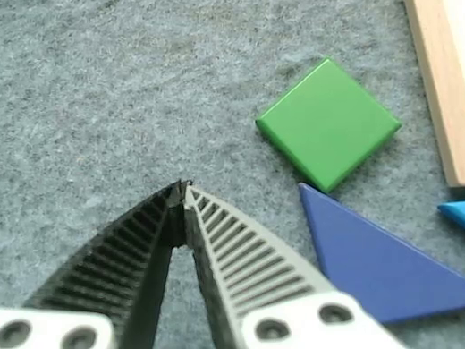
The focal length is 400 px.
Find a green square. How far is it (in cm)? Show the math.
Pixel: (329, 123)
Endpoints: (290, 160), (364, 88)
Size in the image = sqrt((364 - 290)^2 + (160 - 88)^2) = 103 px
Physical size: about 3.5 cm
Distance = focal length * physical size / size in the image = 400 * 3.5 / 103 = 13.6 cm
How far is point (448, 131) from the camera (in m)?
0.13
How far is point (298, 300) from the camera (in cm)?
7.6
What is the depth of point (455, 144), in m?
0.13
